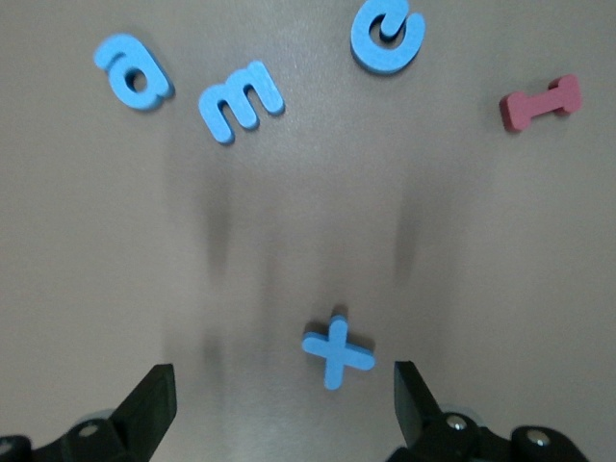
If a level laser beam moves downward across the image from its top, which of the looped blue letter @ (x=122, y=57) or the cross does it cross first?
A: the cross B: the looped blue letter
B
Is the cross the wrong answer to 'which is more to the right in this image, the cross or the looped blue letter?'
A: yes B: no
B
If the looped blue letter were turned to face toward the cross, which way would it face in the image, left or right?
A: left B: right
B
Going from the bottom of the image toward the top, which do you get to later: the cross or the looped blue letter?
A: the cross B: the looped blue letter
B
